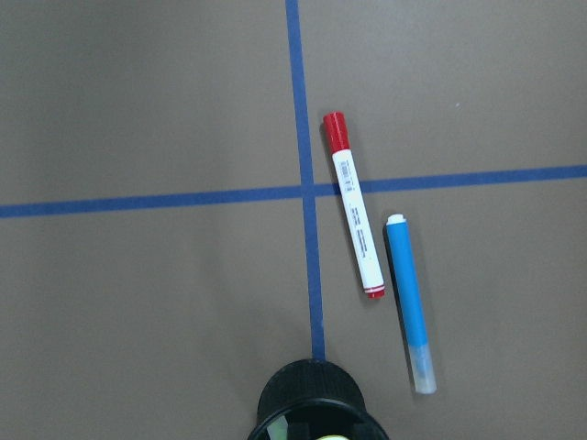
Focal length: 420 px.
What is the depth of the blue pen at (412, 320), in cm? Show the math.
Actual span ~ 13.5 cm
Opposite edges: (394, 215), (426, 393)
Span in the image = sqrt((426 - 394)**2 + (393 - 215)**2) = 181 px
Depth = focal length * actual span / span in the image = 420 * 13.5 / 181 = 31.3 cm
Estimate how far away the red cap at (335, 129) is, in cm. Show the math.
Actual span ~ 2.9 cm
Opposite edges: (332, 113), (340, 150)
Span in the image = sqrt((340 - 332)**2 + (150 - 113)**2) = 38 px
Depth = focal length * actual span / span in the image = 420 * 2.9 / 38 = 32.1 cm
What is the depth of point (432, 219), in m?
0.334
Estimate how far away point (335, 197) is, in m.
0.334
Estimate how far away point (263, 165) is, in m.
0.335
